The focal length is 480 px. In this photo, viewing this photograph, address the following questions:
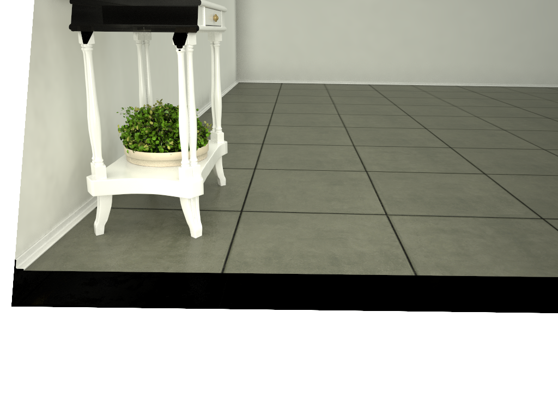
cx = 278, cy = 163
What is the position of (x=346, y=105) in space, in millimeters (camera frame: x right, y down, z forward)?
(669, -585, 4781)

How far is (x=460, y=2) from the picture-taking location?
250 inches

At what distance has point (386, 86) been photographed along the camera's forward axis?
6430 millimetres

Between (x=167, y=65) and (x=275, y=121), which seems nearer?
(x=167, y=65)

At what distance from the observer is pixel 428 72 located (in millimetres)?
6618

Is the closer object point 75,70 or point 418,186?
point 75,70

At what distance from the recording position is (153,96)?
9.32 feet

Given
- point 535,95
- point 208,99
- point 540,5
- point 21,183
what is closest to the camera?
point 21,183

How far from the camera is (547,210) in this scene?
6.57ft

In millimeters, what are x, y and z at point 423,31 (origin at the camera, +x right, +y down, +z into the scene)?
(1948, -1776, 6476)

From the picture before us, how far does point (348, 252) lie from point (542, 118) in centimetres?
333

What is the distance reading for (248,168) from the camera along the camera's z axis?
8.36 feet

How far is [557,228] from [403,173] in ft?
2.67

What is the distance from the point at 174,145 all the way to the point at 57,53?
1.69 feet

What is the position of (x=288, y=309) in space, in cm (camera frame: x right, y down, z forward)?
(3, 44, 145)

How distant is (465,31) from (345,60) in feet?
5.38

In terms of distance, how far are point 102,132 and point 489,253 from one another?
1612 millimetres

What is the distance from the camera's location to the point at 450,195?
217cm

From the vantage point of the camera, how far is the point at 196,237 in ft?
5.57

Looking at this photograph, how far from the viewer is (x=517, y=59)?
21.4ft

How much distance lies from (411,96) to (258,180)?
11.9 feet

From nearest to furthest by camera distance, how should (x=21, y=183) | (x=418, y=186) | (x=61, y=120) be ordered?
(x=21, y=183) < (x=61, y=120) < (x=418, y=186)

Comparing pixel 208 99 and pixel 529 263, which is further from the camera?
pixel 208 99
